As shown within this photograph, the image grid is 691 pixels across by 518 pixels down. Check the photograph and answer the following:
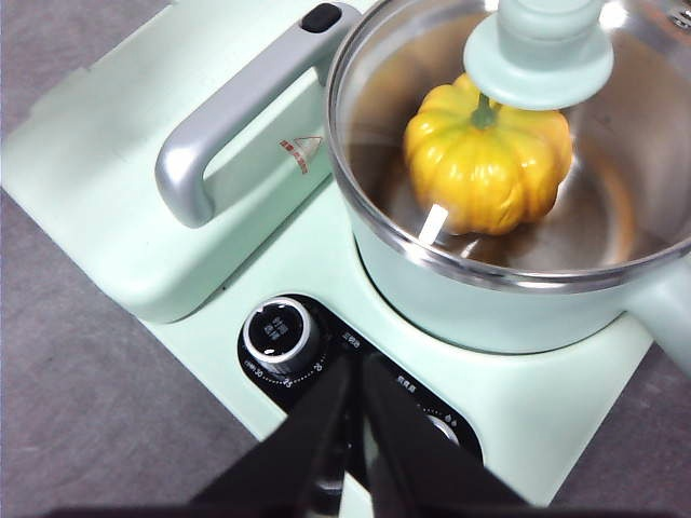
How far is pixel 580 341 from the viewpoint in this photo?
0.753 feet

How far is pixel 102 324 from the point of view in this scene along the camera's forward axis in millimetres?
334

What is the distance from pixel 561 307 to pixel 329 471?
11.3 centimetres

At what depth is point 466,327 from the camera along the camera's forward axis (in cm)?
20.7

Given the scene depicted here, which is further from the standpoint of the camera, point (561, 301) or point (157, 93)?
point (157, 93)

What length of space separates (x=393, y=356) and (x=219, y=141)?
5.19 inches

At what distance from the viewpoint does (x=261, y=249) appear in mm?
275

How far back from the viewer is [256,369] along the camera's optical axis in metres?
0.24

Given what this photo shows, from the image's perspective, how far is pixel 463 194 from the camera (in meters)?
0.23

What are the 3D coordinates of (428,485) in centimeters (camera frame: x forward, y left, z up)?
(7.0, -1.0, -3.2)

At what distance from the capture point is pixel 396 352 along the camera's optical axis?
23.9cm

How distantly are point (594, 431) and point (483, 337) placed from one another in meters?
0.06

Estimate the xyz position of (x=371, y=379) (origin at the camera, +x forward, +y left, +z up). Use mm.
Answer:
(106, -4, -27)

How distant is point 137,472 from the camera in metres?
0.29

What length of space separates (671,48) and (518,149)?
0.218 ft

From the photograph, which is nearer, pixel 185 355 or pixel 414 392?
pixel 414 392
